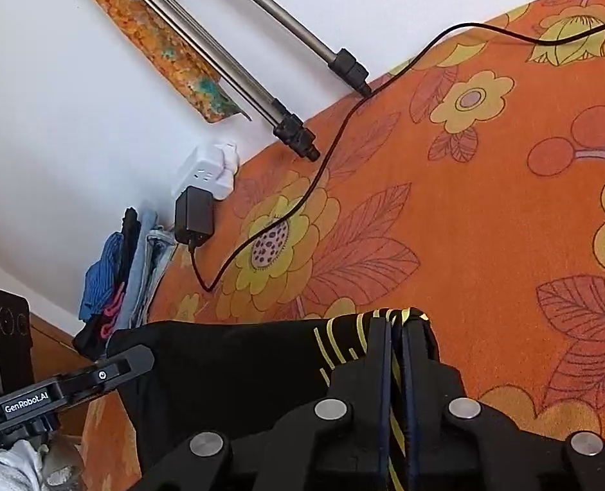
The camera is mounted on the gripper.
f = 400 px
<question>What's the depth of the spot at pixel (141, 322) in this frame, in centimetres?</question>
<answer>55.8 centimetres.</answer>
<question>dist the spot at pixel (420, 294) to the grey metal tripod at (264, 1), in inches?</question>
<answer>11.7 inches.</answer>
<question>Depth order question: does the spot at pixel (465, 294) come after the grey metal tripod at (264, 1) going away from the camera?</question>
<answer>No.</answer>
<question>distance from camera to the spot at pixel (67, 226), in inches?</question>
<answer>35.2 inches.</answer>
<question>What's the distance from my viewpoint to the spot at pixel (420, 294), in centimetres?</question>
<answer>20.7 centimetres.</answer>
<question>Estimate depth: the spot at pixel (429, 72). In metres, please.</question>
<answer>0.322 metres.</answer>
